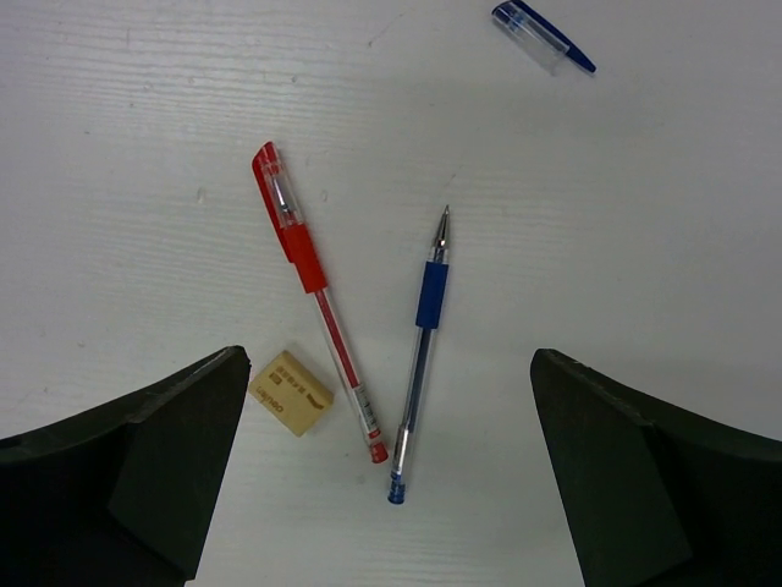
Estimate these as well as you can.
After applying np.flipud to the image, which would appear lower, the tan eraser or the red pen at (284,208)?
the red pen

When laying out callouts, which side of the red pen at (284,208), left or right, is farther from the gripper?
left

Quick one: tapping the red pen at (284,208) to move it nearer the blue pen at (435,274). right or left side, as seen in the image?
left

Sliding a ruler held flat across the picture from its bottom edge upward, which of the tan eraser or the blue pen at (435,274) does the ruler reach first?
the tan eraser

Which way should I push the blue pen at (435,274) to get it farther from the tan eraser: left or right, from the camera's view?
right

